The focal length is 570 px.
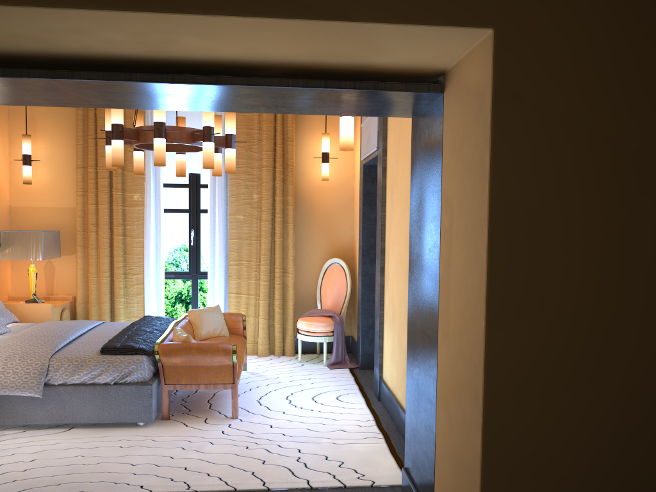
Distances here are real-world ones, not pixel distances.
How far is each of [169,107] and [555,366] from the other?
2.13 metres

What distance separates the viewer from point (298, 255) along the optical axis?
6710 mm

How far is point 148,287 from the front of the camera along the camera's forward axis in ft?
21.0

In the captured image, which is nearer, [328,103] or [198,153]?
[328,103]

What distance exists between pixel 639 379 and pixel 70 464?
325 cm

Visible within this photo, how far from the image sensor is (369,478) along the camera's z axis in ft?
11.2

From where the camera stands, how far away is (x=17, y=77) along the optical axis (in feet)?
7.56

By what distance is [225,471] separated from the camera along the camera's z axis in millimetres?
3485

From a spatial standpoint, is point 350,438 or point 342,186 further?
point 342,186

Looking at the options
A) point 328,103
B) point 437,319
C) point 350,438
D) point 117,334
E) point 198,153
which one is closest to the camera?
point 437,319

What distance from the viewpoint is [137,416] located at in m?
4.20

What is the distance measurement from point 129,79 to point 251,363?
169 inches

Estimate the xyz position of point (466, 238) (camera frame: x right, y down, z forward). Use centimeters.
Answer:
(53, -7, 218)

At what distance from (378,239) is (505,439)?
10.2 feet

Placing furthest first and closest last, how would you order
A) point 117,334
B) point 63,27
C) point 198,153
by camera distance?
point 198,153 > point 117,334 > point 63,27

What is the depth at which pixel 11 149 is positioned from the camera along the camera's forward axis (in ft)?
20.8

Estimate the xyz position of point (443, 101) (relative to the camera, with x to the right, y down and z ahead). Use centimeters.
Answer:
(50, -68, 248)

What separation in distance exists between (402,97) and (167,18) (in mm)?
1118

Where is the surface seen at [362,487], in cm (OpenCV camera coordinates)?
(20, 134, 332)

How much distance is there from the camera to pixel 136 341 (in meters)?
4.45

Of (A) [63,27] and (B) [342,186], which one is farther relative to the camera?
(B) [342,186]

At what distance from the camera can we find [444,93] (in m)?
2.46

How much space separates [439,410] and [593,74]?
148 centimetres
